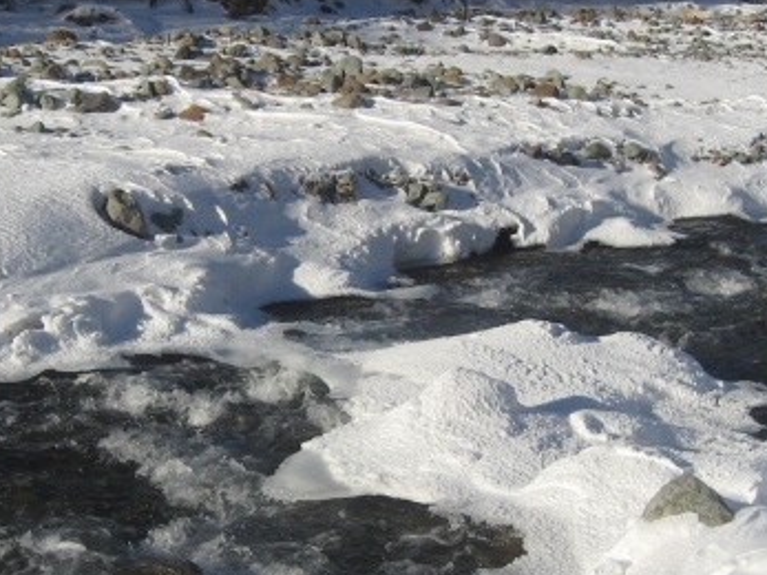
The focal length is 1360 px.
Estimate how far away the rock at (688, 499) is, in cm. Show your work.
Edge pixels: (643, 509), (734, 515)
Real size ~ 26.6 cm
Apparent size = sqrt((734 - 643)**2 + (515 - 509)**2) = 91 px
Depth = focal length * real size / apparent size = 1360 * 26.6 / 91 = 397.5 cm
